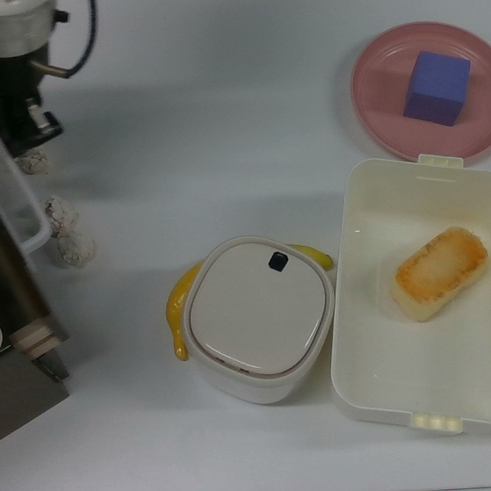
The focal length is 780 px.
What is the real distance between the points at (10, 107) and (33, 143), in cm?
3.8
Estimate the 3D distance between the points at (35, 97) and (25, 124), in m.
0.066
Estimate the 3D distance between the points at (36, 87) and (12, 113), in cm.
4.4
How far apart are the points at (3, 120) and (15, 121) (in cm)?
1.2
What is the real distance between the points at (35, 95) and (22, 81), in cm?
2.7
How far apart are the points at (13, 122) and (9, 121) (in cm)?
0.7
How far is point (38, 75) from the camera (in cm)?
66.3
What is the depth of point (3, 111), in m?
0.695
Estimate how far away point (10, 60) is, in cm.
62.6
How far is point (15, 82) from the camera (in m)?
0.648
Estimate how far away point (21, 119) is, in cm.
72.5
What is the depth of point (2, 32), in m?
0.587
